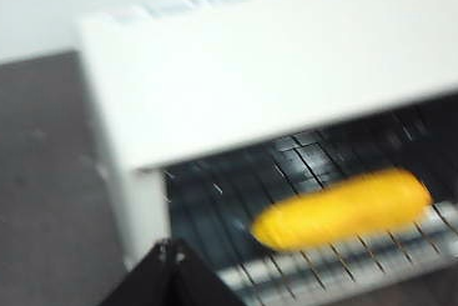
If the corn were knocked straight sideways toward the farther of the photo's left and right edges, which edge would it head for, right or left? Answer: left
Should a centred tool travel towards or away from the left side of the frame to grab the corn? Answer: away from
